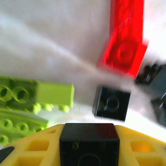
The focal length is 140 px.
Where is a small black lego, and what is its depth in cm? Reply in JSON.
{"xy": [89, 139], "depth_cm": 7.1}
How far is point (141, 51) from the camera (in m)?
0.122
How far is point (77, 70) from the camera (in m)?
0.157
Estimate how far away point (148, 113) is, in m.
0.167
